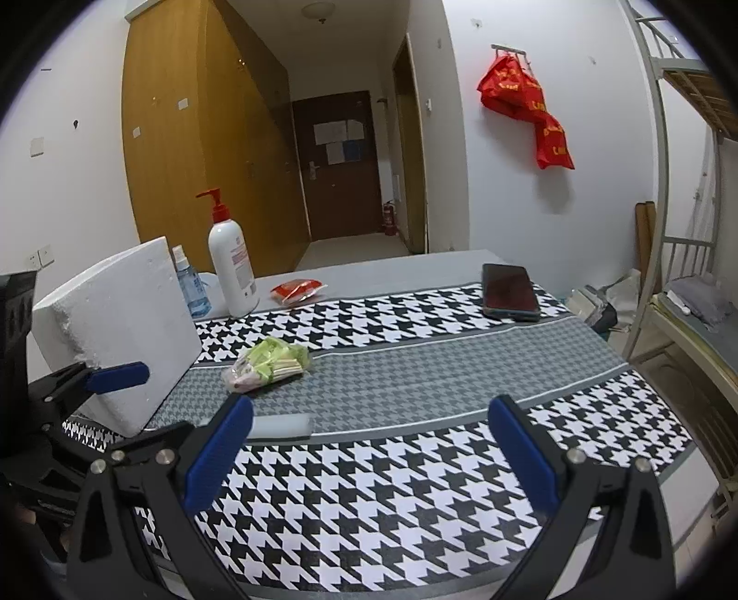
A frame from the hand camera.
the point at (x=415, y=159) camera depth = 2.4 metres.
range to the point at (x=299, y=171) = 3.4 metres.
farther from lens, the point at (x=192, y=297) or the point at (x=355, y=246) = The point at (x=355, y=246).
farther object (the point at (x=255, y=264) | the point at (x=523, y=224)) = The point at (x=255, y=264).
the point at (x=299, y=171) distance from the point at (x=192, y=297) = 3.6 metres.
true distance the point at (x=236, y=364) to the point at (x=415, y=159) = 2.7 metres.
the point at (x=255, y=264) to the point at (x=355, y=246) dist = 1.8 metres.
